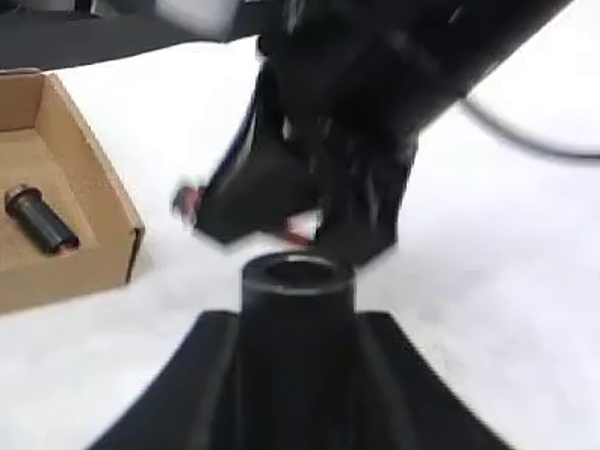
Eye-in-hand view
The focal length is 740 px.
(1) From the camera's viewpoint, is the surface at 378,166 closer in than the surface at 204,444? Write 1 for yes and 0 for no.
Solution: 0
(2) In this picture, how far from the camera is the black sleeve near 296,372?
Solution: 4.1 inches
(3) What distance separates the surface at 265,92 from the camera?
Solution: 10.4 inches
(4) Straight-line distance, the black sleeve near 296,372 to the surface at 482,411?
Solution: 12.0 inches
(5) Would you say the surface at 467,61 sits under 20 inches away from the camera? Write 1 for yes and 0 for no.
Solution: 1
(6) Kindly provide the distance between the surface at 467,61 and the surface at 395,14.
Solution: 1.2 inches
